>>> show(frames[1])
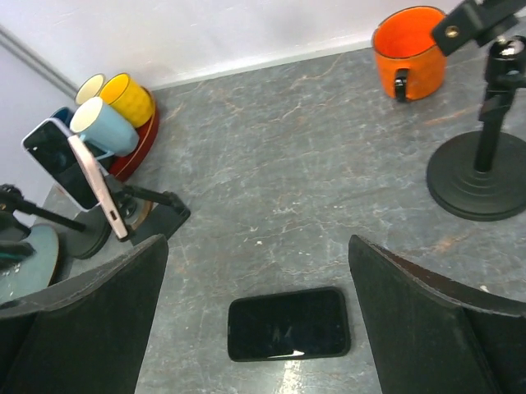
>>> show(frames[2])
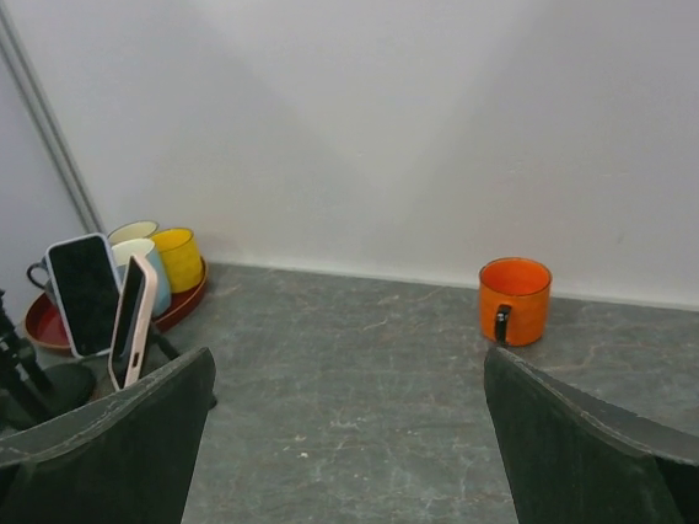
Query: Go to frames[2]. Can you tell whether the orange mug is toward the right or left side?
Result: right
